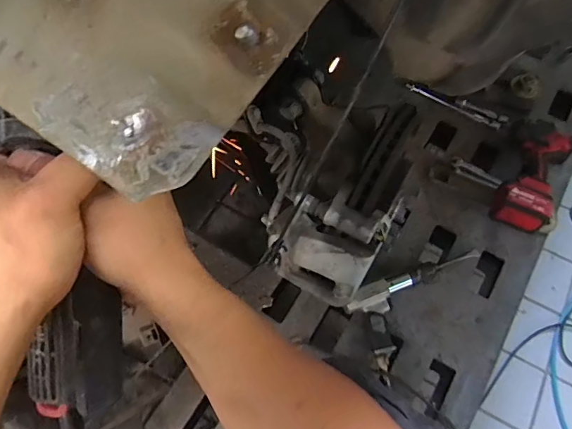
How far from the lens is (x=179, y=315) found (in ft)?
0.962

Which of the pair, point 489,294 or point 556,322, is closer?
point 489,294

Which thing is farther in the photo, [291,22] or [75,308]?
[75,308]

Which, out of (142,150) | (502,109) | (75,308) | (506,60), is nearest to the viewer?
(142,150)

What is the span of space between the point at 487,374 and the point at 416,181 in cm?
47.8

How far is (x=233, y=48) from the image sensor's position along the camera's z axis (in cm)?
11.3

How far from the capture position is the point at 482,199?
1072 millimetres

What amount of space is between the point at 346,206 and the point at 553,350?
1.455m

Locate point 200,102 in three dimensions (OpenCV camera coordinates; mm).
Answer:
(-21, -28, 111)

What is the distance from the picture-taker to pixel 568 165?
114.4 centimetres

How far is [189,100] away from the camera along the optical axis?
0.363 ft

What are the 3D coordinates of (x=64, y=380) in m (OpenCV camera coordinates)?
(-0.147, 0.111, 0.304)

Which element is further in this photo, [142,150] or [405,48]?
[405,48]

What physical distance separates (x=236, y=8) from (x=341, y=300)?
0.516 m

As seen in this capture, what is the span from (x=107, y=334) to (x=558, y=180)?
1254 millimetres

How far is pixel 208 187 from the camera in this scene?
5.376ft

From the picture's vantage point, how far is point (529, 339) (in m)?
1.532

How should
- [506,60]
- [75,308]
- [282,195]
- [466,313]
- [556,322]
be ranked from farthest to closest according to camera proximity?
[556,322] > [466,313] > [506,60] > [282,195] > [75,308]

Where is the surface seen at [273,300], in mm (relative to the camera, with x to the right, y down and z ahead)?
(-27, 196, 1001)

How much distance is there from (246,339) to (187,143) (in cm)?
22.3

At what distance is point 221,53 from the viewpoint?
0.112m

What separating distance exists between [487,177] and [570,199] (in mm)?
1064

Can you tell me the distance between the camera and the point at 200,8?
0.367 ft
